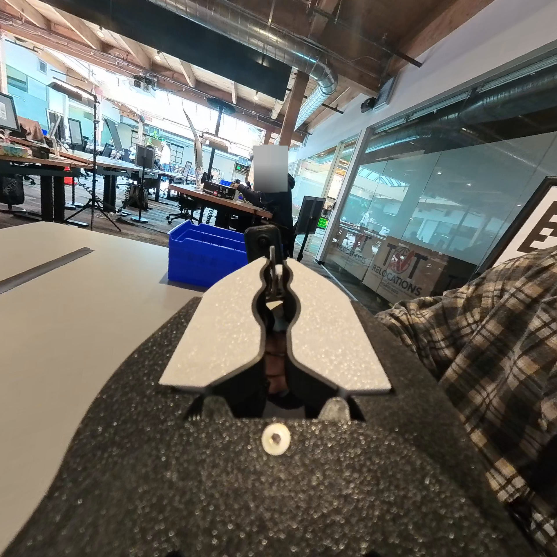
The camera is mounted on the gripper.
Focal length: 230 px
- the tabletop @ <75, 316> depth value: 0.32m
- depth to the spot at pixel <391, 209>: 2.95m
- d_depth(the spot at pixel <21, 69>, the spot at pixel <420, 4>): 2.32m
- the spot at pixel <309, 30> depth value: 3.20m
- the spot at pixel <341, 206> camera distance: 4.20m
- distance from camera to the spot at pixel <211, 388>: 0.06m
